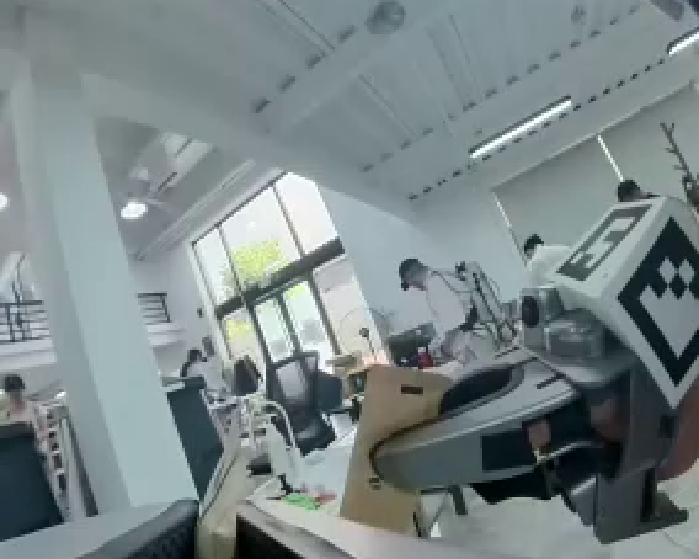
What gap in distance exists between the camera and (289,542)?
73 millimetres

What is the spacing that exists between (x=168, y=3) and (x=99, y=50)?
0.378 meters

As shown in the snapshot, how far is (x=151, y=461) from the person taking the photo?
2.549 feet

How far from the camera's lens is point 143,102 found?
151.0cm

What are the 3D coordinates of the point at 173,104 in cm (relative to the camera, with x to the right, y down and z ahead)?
(-81.2, -90.3, 163.4)

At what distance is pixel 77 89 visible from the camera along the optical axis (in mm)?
1025

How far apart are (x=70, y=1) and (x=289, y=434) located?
6.604 ft

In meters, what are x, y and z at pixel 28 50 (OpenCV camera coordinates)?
(-1.044, -0.883, 0.891)

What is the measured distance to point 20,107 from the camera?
2.982 ft

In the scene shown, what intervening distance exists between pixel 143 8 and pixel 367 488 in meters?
1.923

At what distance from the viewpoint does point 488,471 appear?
0.510ft

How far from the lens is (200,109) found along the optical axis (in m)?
1.794

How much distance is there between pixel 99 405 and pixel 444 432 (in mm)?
878

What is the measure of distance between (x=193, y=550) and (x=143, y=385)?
0.936 meters

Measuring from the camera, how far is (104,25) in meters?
1.233

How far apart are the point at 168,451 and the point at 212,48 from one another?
6.298 feet

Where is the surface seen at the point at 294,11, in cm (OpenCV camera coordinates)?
(-18.9, -137.9, 173.0)

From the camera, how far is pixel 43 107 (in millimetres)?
876
